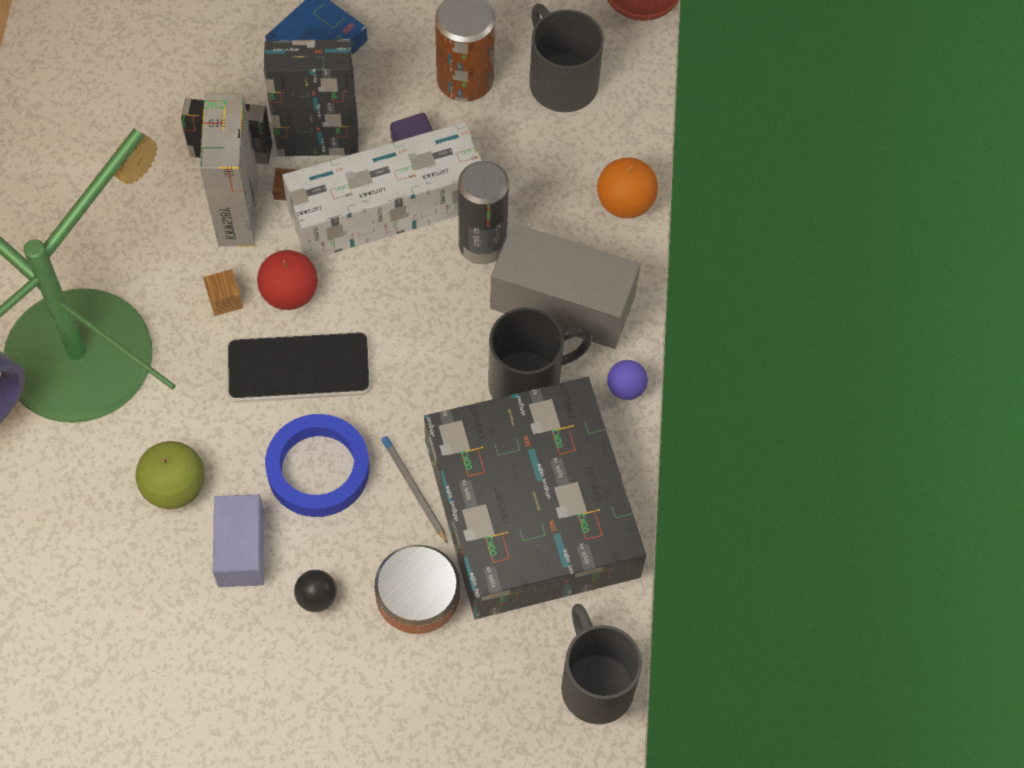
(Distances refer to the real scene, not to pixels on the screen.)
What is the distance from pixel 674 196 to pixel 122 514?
56.22 inches

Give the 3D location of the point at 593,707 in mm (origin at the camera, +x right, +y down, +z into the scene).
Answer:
(78, 308, 1766)

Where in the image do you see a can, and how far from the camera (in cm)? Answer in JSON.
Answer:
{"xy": [482, 211], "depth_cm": 193.4}

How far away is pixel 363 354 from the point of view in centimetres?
197.8

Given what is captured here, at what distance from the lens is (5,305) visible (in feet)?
5.87

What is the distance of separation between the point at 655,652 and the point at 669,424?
372 mm

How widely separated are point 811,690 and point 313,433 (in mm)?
1087

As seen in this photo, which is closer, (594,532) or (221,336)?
(594,532)

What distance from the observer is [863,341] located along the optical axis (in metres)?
2.97

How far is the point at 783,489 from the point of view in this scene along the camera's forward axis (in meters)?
2.85

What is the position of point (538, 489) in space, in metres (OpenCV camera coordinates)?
(0.026, 0.105, 1.852)

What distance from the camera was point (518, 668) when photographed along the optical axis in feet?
6.03

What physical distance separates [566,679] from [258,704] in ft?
1.00

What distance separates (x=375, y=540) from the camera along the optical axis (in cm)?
189.5

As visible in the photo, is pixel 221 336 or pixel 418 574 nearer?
pixel 418 574

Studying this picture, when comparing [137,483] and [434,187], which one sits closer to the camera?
[137,483]

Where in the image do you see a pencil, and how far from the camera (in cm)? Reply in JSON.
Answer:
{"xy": [414, 487], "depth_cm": 191.3}

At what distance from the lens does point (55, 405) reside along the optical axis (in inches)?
76.27

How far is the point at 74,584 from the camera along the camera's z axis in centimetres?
186.7
